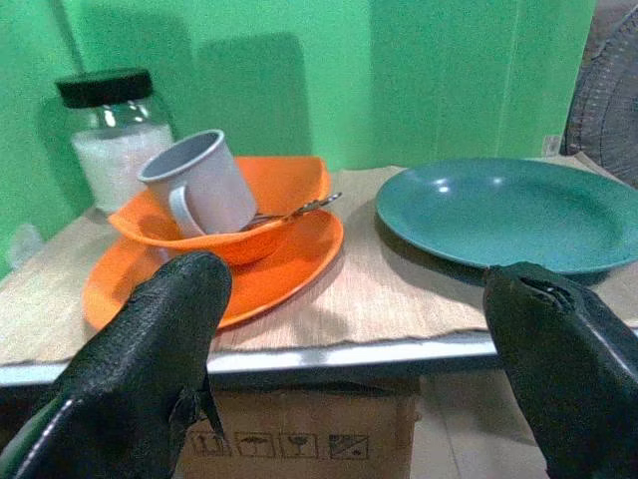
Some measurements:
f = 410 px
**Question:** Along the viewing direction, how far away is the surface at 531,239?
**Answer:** 34.6 cm.

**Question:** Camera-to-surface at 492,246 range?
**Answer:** 34.2 cm.

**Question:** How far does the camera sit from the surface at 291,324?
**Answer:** 27.9 cm.

